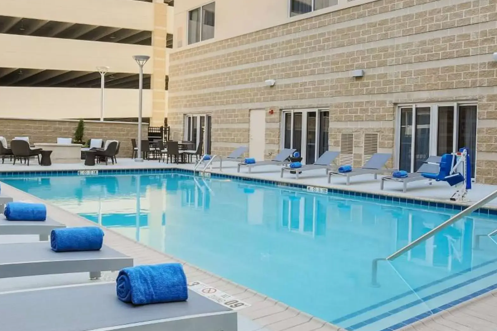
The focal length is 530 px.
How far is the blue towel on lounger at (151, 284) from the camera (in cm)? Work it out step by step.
Endpoints: (115, 288), (187, 280)
Actual size: about 36.2 cm
Size in pixels = sqrt((187 - 115)^2 + (288 - 280)^2) = 72 px
Depth = focal length * actual size / size in pixels = 530 * 36.2 / 72 = 266.5 cm
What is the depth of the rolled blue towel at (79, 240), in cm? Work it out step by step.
Endpoints: (50, 240), (103, 238)
Actual size: about 39.7 cm
Size in pixels = sqrt((103 - 50)^2 + (240 - 238)^2) = 53 px
Depth = focal length * actual size / size in pixels = 530 * 39.7 / 53 = 397.0 cm
